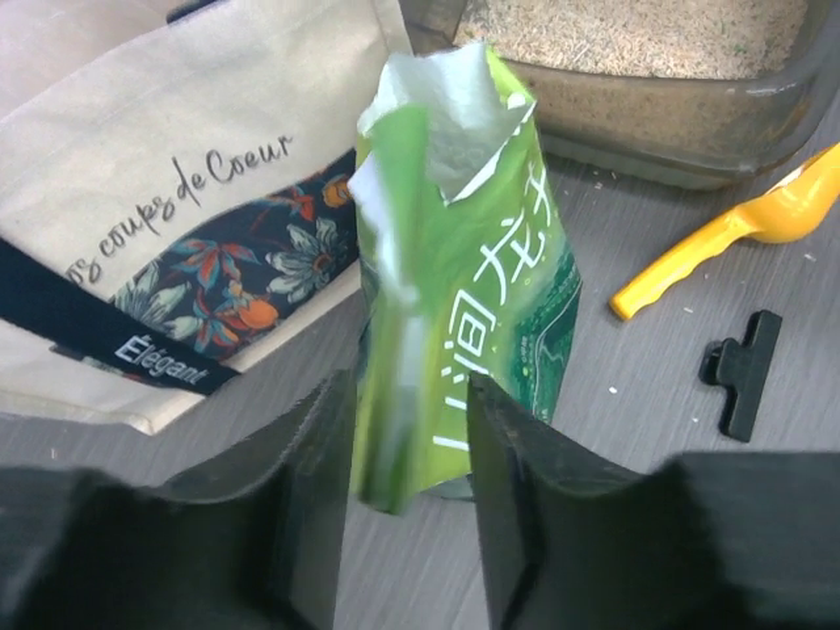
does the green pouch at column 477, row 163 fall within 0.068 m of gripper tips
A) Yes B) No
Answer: B) No
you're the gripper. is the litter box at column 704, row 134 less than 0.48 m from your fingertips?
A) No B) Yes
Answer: B) Yes
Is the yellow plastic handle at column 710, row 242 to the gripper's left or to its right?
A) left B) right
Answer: B) right
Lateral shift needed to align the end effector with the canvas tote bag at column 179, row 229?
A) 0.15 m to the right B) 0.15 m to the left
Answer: B) 0.15 m to the left
